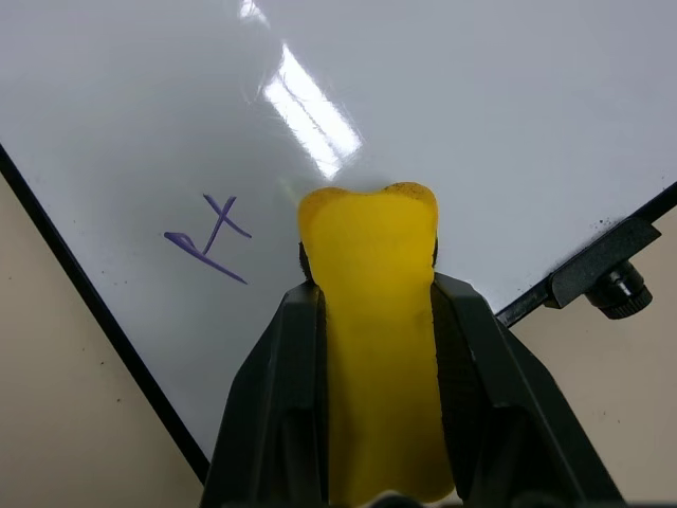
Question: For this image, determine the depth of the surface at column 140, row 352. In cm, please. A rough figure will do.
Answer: Its depth is about 13 cm.

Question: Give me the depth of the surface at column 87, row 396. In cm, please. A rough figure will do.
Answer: About 12 cm.

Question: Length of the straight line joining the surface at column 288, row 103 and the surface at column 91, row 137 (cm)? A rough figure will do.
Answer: approx 6 cm

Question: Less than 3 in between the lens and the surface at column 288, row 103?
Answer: No.

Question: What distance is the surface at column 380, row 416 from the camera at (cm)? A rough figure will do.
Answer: Roughly 9 cm from the viewpoint.

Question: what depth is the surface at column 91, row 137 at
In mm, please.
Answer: 129 mm or so.

